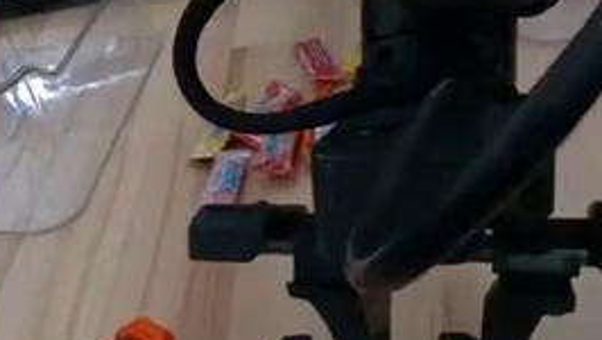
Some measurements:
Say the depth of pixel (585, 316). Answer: 0.336 metres
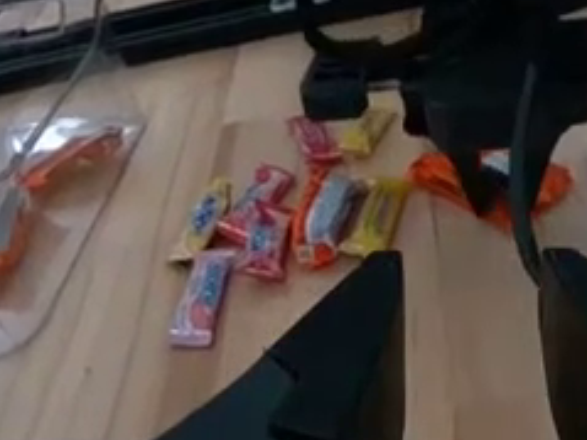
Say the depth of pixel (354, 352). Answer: 0.076 metres
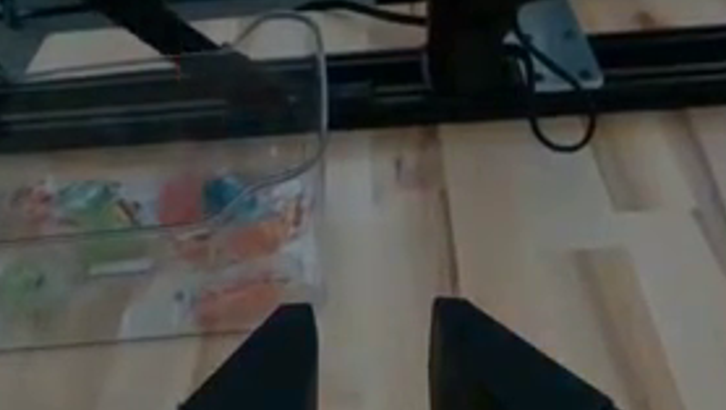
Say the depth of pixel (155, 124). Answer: 0.589 metres
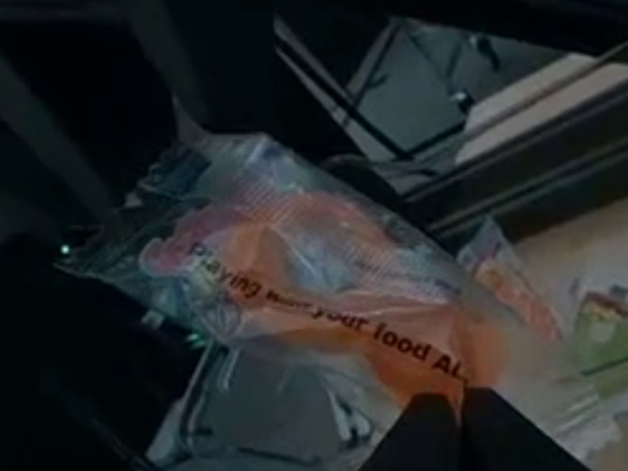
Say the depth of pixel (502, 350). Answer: 0.119 metres
